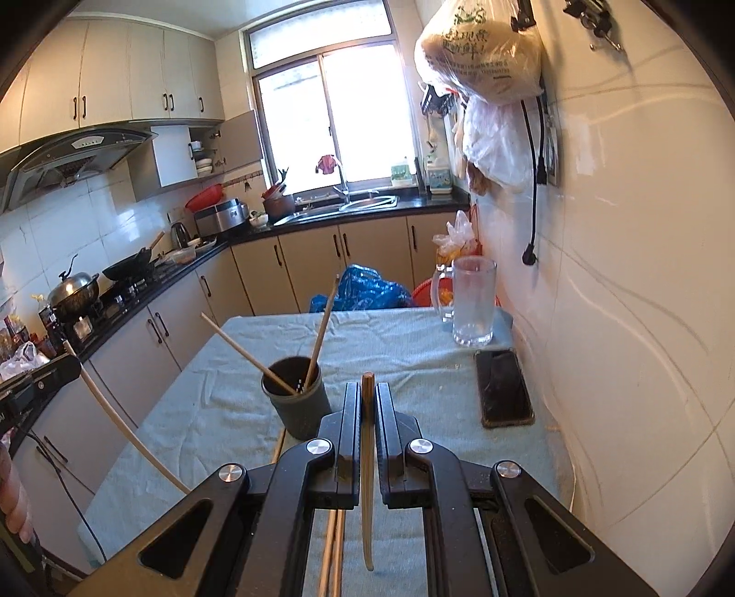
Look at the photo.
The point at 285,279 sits 169 cm from the camera.
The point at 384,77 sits 146 cm from the camera.
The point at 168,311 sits 112 cm from the camera.
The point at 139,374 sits 92 cm from the camera.
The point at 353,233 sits 148 cm from the camera.
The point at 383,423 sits 9 cm from the camera.
